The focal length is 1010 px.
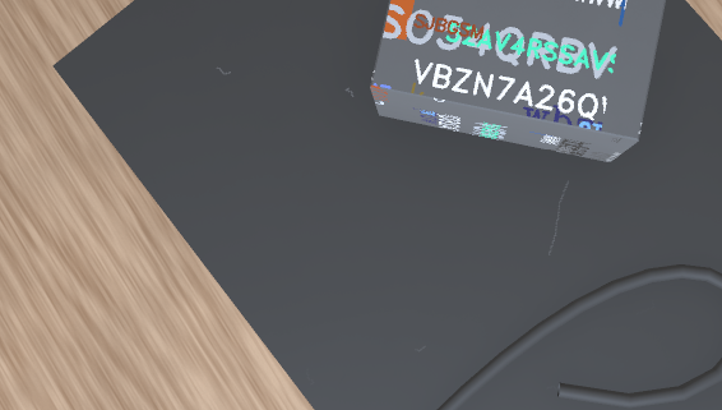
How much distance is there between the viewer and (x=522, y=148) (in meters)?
0.50

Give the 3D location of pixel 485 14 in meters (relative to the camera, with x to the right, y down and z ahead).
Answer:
(0.054, -0.082, 0.434)

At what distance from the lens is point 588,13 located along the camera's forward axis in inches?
16.97

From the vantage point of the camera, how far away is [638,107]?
1.398ft

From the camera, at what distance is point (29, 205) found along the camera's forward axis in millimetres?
517

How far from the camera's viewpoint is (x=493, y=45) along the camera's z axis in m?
0.43

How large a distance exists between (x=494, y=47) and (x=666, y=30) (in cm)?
11.7

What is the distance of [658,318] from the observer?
1.604 feet

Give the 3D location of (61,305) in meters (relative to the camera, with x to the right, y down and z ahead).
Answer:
(-0.152, 0.051, 0.511)

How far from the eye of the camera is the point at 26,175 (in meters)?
0.52

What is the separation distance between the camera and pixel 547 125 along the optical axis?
436 millimetres

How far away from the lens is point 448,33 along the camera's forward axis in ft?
1.43

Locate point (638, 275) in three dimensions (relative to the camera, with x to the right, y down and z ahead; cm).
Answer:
(13.2, 3.3, 48.5)
